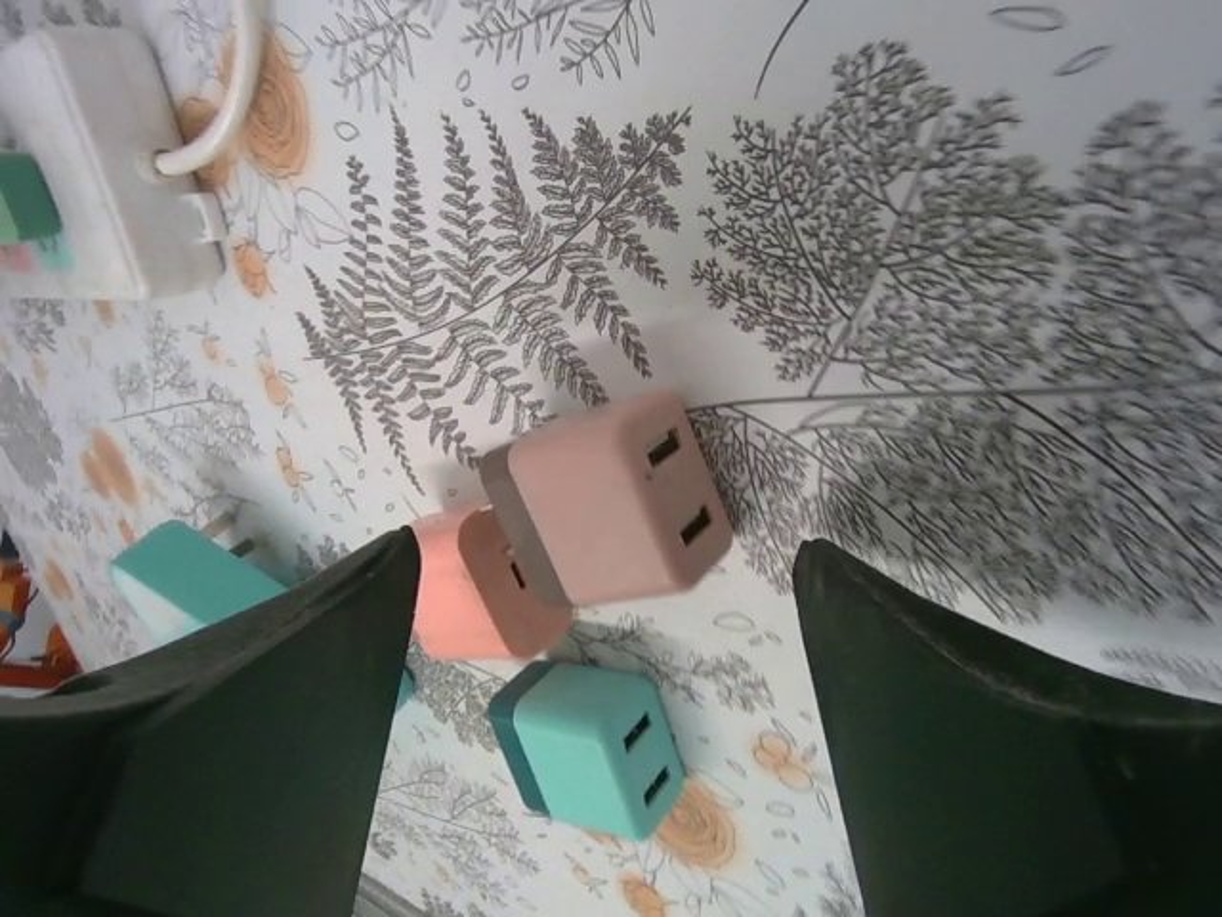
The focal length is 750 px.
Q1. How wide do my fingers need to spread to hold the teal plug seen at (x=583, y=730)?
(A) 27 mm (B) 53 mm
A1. B

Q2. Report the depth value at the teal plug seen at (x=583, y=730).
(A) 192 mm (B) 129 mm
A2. A

